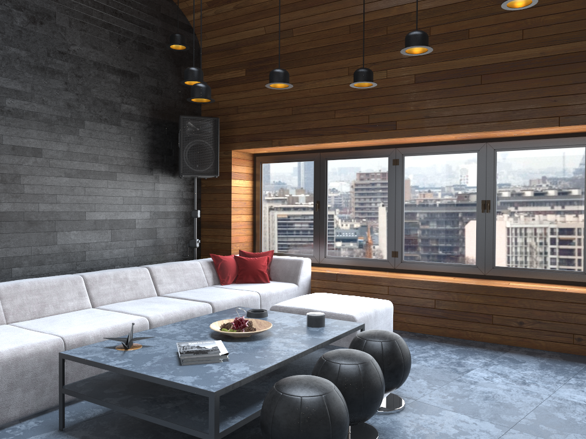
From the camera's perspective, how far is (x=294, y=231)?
6373mm

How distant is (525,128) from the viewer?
4.52 metres

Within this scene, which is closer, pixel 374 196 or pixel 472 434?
pixel 472 434

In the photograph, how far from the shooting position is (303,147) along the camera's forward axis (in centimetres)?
598

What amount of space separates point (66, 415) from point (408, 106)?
13.1 ft

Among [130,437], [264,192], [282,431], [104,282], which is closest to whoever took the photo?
[282,431]

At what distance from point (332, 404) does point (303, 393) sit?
14 centimetres

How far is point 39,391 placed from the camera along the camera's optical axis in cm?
297

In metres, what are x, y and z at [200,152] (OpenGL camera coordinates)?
(-1.14, 0.81, -6.26)

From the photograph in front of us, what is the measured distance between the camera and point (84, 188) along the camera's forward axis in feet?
16.7

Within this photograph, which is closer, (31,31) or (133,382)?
(133,382)

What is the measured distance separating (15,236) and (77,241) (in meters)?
0.63

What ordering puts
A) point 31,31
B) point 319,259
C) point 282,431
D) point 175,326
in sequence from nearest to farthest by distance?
1. point 282,431
2. point 175,326
3. point 31,31
4. point 319,259

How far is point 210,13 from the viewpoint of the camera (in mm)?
6106

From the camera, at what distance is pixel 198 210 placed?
19.7 ft

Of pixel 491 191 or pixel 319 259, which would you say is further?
pixel 319 259

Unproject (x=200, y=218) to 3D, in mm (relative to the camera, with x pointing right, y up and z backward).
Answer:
(-1200, 5, -6551)

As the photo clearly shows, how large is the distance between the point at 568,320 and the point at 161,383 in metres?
3.59

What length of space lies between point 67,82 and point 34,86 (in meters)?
0.35

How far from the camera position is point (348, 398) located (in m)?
2.55

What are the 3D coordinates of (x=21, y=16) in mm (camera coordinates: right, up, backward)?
(-2426, 1803, -4534)

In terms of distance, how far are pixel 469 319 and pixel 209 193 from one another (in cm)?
346

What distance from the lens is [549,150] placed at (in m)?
4.85
